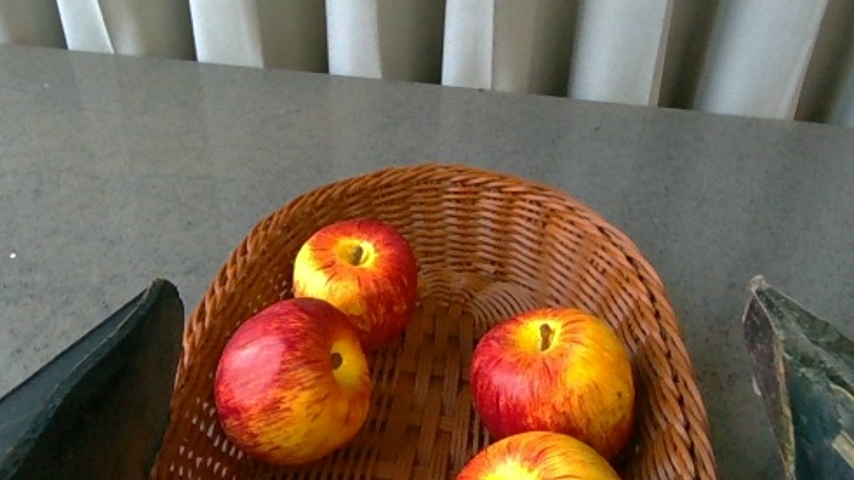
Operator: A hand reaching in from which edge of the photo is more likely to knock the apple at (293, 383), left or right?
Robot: left
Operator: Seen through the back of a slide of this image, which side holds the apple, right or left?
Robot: right
